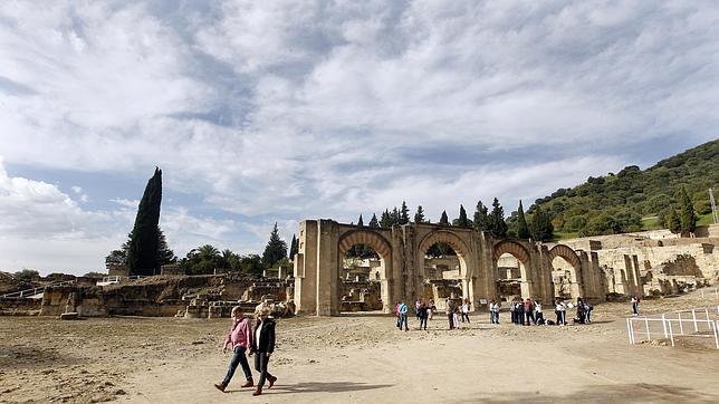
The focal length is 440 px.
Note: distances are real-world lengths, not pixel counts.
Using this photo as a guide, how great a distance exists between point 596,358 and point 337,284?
15.3 metres

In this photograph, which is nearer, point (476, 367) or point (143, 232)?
point (476, 367)

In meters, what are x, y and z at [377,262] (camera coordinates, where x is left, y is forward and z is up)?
(-1.96, 46.50, -6.49)

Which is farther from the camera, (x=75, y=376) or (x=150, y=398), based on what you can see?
(x=75, y=376)

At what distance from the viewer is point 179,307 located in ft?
75.3

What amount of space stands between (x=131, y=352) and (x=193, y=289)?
79.6 feet

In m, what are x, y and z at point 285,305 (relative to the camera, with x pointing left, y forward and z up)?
(3.61, 21.17, -5.02)

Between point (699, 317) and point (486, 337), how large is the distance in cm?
1173

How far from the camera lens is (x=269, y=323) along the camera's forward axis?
19.7 feet

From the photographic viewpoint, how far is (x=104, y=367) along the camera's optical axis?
7465mm

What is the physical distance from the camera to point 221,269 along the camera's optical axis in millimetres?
49969

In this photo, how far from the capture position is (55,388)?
5.86m

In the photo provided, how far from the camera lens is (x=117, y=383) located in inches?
244

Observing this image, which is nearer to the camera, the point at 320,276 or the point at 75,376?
the point at 75,376

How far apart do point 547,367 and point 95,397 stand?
6.58m

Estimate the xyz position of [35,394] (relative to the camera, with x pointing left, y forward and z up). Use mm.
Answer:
(4141, 5566, -2459)

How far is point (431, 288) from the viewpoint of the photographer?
94.1ft

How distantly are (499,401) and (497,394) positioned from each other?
335 mm

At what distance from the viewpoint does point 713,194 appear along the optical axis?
69.3 m

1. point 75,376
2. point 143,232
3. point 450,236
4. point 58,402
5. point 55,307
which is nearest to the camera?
point 58,402

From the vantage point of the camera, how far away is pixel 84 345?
10.5 metres

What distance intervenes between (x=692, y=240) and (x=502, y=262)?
18.2 metres

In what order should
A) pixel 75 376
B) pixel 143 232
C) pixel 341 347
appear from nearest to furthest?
pixel 75 376 < pixel 341 347 < pixel 143 232
